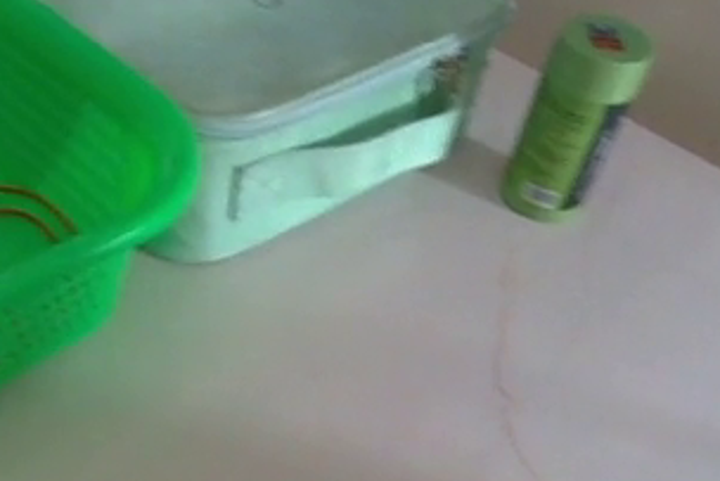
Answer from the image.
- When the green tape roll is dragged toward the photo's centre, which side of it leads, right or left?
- Left
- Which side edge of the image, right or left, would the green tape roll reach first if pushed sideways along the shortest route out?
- Right
